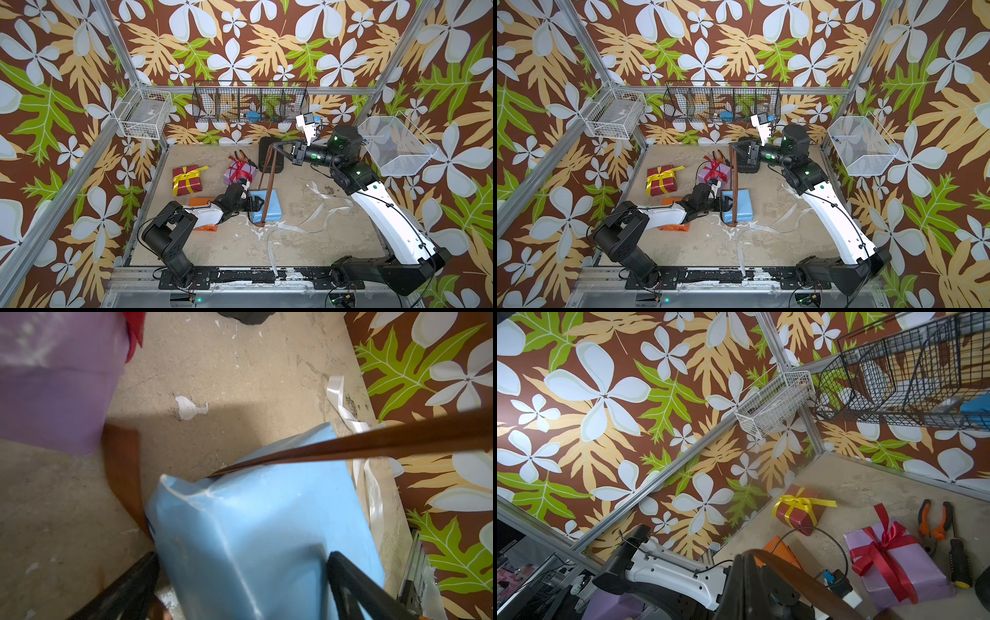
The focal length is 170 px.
camera-nearest of point (889, 457) and point (686, 609): point (686, 609)
point (559, 340)–point (686, 609) distance: 76 cm
camera-nearest of point (559, 340) and point (656, 535): point (559, 340)
